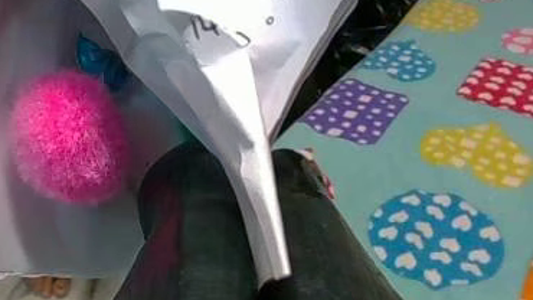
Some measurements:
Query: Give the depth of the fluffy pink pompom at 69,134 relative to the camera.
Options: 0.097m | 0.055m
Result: 0.097m
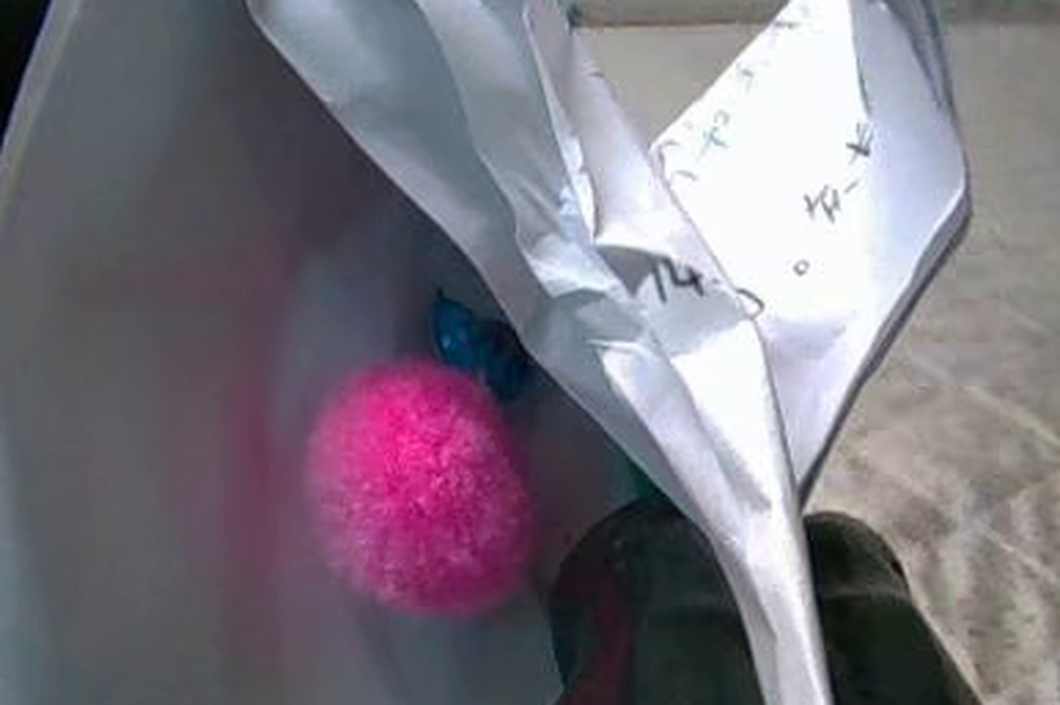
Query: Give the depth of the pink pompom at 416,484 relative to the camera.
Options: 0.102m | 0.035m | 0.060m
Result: 0.102m
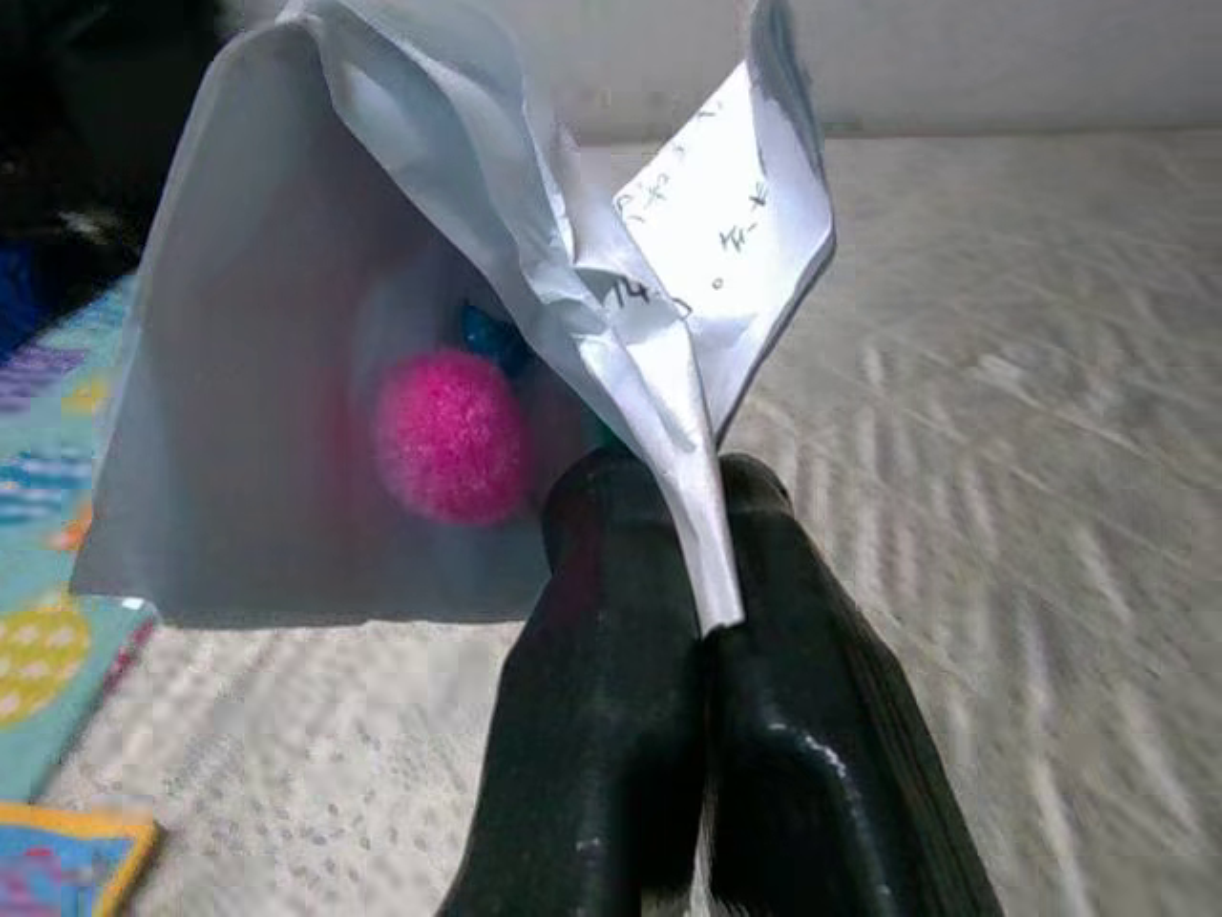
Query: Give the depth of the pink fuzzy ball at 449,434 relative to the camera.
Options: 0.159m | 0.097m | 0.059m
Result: 0.097m
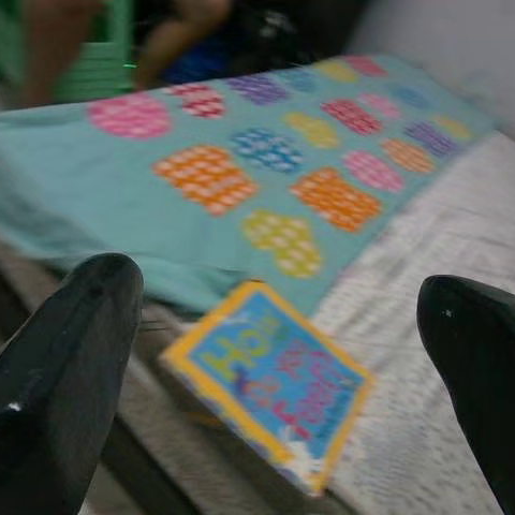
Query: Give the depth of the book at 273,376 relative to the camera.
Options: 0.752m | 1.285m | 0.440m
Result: 0.440m
